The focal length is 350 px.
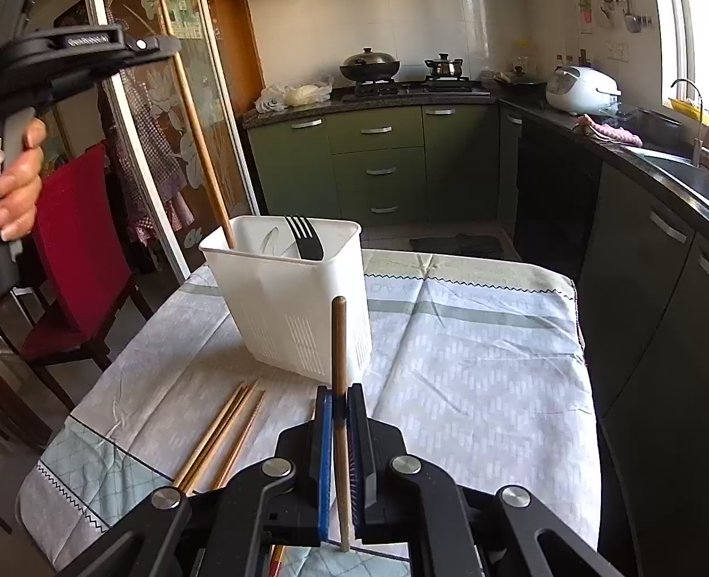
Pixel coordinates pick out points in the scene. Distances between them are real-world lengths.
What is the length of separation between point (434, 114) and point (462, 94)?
0.607 feet

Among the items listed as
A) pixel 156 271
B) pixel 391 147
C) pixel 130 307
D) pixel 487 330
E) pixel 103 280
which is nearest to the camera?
pixel 487 330

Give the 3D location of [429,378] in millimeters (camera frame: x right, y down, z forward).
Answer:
(76, 89, 342)

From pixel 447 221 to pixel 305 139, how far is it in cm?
88.3

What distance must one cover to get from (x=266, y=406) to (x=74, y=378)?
1.796 m

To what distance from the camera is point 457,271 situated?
0.482 metres

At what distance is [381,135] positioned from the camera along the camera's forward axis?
1620 millimetres

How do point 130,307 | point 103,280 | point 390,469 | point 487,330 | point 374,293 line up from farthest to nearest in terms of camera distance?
1. point 130,307
2. point 103,280
3. point 374,293
4. point 487,330
5. point 390,469

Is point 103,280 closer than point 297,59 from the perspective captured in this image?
Yes

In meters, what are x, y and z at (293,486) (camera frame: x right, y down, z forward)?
(-0.014, 0.047, 0.074)

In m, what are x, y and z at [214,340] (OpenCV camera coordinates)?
(-0.183, 0.067, 0.431)

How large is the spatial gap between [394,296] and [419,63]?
1.972 metres

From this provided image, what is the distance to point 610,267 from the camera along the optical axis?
81.6cm

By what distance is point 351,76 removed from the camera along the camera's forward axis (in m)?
1.635

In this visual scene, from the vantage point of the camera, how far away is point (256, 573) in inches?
1.85

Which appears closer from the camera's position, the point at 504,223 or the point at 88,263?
the point at 88,263

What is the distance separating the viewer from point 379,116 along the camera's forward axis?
156.2 centimetres

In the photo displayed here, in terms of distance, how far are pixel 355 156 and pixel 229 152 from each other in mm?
620

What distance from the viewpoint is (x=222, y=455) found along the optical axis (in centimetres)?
29.5

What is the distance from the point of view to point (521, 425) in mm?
284

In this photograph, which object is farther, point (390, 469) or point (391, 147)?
point (391, 147)

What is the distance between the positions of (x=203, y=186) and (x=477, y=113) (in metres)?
1.300

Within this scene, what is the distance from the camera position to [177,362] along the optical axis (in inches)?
16.01
